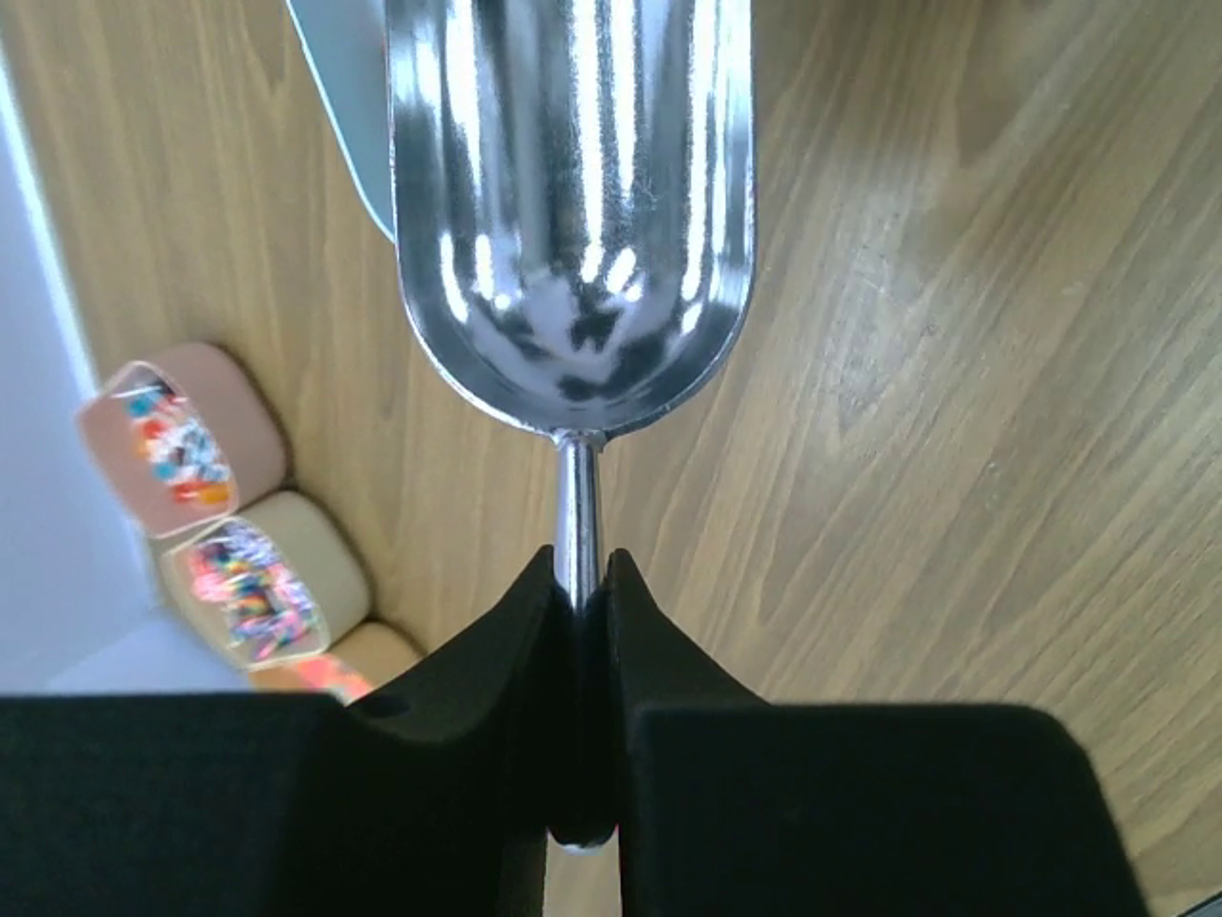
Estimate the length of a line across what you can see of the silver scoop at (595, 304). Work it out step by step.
Physical span ≈ 5.6 cm
Edges: (408, 309), (747, 300)
Span in the image = √((747 - 408)² + (309 - 300)²) = 339 px
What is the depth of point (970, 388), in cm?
22.5
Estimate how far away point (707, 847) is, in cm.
3.1
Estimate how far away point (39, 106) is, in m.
0.432
